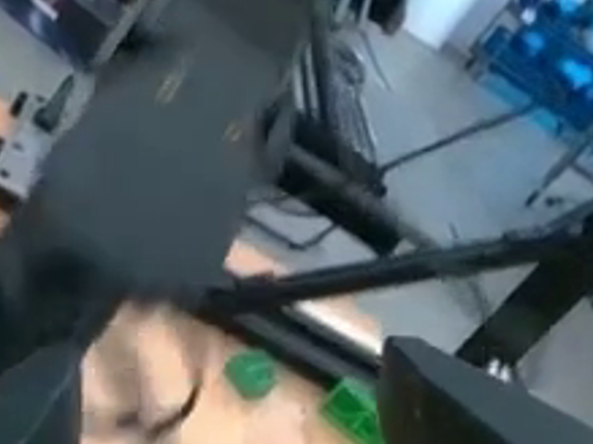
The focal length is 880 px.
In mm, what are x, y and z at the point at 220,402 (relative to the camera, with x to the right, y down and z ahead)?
(-59, 136, 667)

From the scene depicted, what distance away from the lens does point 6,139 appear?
721 mm

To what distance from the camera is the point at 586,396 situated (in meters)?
3.694

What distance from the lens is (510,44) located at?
568.7 cm

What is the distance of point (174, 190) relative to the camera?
0.851ft

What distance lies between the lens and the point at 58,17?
126.37 inches

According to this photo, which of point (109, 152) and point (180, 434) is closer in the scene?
point (109, 152)

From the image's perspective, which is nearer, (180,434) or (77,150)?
(77,150)

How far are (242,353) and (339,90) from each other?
1.966 feet

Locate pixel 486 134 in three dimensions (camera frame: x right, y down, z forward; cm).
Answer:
(111.8, -53.7, 560.3)

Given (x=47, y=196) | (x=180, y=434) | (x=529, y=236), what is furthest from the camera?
(x=529, y=236)

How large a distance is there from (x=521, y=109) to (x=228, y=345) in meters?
5.364

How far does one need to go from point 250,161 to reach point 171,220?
0.034 m

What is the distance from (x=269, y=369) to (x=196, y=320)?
72 millimetres

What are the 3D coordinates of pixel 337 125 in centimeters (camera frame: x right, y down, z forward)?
(4.4, -11.6, 108.4)

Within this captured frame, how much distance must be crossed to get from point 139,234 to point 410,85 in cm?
517.4

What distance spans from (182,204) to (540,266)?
0.545 m

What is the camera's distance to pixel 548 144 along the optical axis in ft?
19.540

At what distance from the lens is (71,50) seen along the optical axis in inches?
127.65

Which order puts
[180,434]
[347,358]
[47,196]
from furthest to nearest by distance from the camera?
[347,358], [180,434], [47,196]

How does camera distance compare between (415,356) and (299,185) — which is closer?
(415,356)

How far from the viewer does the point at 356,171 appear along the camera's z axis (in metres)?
1.046

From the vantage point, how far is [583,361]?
4.032 metres
